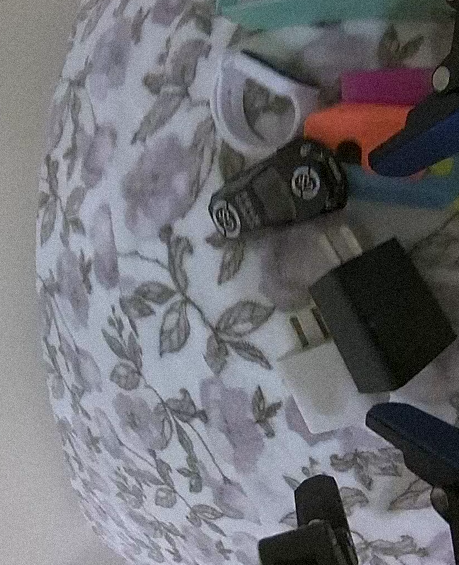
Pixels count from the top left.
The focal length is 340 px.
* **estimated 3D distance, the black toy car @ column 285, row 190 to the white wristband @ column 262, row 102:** 6.7 cm
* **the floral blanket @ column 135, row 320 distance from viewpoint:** 25.3 cm
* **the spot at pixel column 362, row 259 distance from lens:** 11.5 cm
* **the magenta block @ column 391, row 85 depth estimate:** 11.6 cm
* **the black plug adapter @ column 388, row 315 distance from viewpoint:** 11.1 cm
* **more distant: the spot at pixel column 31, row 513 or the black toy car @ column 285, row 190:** the spot at pixel column 31, row 513
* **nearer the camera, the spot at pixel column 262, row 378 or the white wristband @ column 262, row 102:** the white wristband @ column 262, row 102
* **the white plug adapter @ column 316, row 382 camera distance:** 14.5 cm
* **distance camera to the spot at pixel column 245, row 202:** 13.8 cm
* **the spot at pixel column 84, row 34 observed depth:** 24.2 cm
